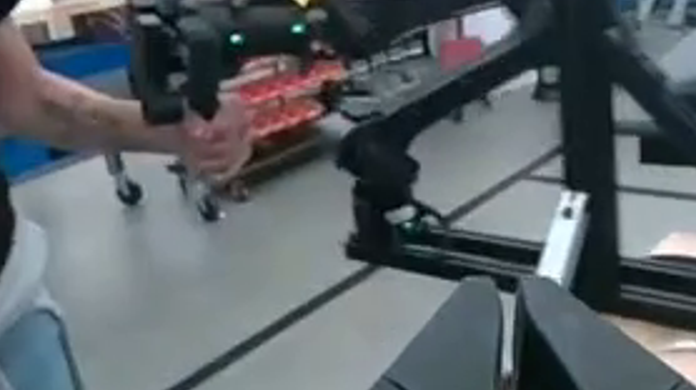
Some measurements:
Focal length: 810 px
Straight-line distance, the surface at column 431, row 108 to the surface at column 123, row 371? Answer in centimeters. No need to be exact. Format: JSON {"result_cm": 171}
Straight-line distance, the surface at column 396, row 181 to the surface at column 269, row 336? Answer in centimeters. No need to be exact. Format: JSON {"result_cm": 162}
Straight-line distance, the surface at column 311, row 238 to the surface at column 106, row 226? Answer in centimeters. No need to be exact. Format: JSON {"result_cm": 92}
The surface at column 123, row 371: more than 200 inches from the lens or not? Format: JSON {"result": false}
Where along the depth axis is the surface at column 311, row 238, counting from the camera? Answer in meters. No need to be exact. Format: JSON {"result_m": 2.91}
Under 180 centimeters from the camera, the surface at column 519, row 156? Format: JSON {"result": false}
